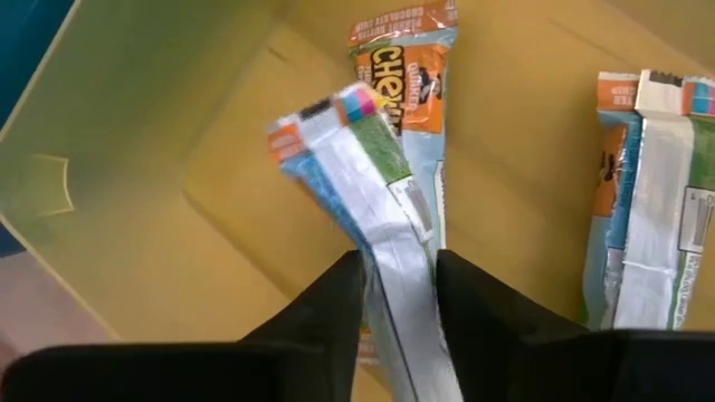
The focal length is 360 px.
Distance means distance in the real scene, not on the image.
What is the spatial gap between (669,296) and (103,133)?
7.63 inches

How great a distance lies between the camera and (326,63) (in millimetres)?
153

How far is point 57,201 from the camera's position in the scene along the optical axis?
0.121m

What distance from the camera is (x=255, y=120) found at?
6.33 inches

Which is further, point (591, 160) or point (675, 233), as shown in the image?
point (591, 160)

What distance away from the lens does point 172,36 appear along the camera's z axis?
0.124 m

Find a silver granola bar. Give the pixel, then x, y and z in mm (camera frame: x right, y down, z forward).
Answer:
[374,212], at (4, 3, 108)

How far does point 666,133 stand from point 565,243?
48 millimetres

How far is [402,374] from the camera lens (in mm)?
102

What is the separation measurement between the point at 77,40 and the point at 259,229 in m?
0.092

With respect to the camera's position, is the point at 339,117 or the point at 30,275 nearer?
the point at 339,117

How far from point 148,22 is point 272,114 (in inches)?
2.21

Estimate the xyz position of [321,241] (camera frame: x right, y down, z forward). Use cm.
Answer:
(-1.8, 1.7, 15.7)

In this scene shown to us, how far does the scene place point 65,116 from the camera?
4.49 inches

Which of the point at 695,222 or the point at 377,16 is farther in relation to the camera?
the point at 377,16

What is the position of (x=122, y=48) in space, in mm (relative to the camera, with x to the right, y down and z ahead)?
(-77, -49, 114)

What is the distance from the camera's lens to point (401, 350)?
0.102 m

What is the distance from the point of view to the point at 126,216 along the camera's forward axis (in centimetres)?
14.9
